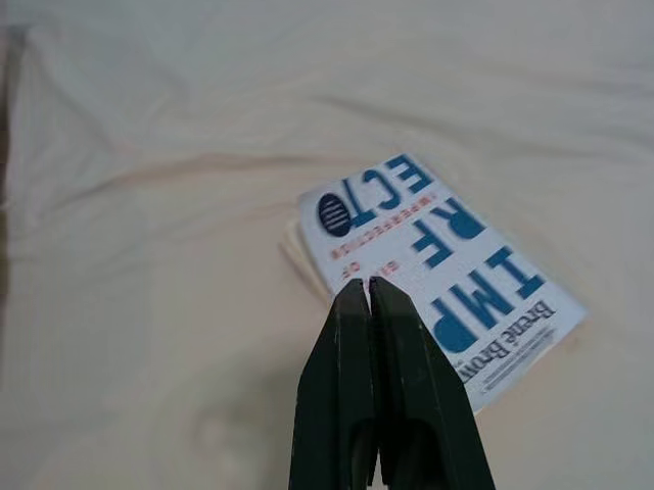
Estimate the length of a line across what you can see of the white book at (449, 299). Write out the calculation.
Physical span ≈ 18.9 cm
Edges: (323, 186), (527, 369)
Apparent span = √((527 - 323)² + (369 - 186)²) = 274 px
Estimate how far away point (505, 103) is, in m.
0.407
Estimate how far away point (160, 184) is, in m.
0.416
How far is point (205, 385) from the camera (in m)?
0.314
